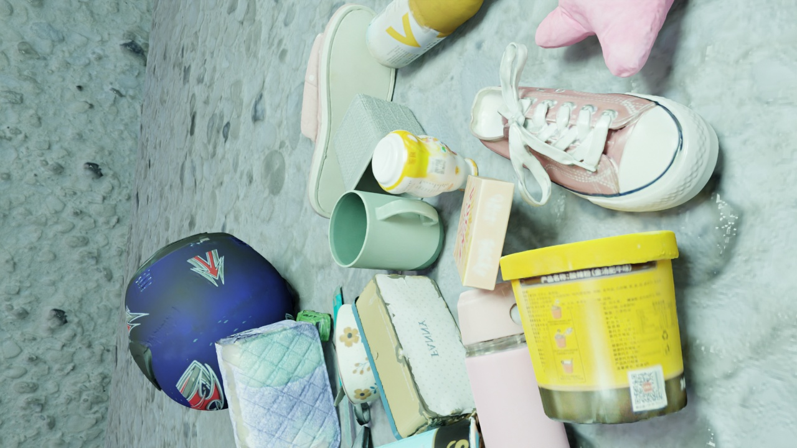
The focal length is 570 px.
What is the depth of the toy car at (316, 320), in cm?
84.5
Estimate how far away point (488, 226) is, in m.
0.491
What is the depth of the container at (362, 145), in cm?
67.3
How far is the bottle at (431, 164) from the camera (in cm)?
57.6
